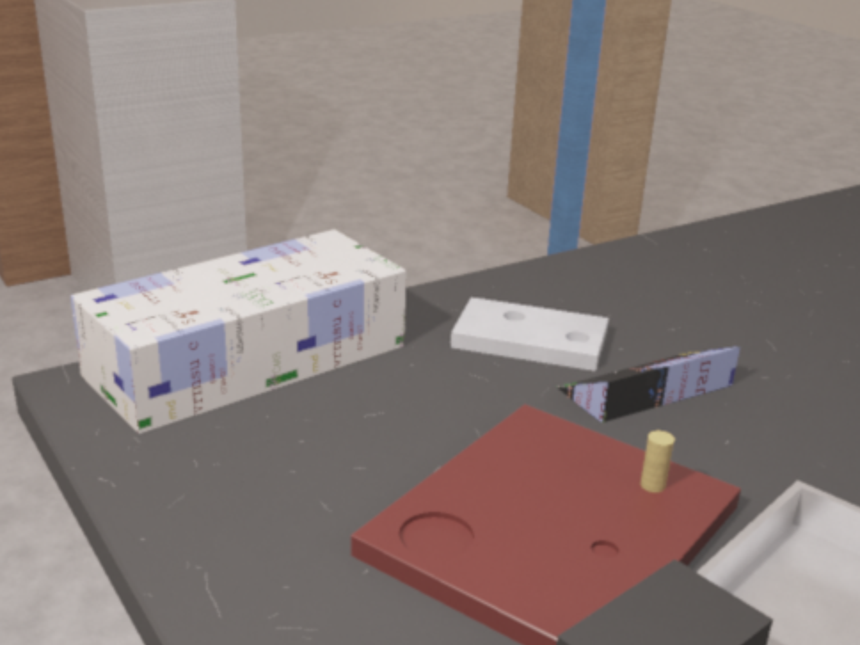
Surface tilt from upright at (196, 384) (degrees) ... 0
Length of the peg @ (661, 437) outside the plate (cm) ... 3.0
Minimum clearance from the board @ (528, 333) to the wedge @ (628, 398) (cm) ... 0.7
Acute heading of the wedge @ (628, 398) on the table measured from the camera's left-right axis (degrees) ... 29
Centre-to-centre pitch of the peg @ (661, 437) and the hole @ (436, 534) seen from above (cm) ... 12.5
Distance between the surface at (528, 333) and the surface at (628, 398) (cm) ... 9.9
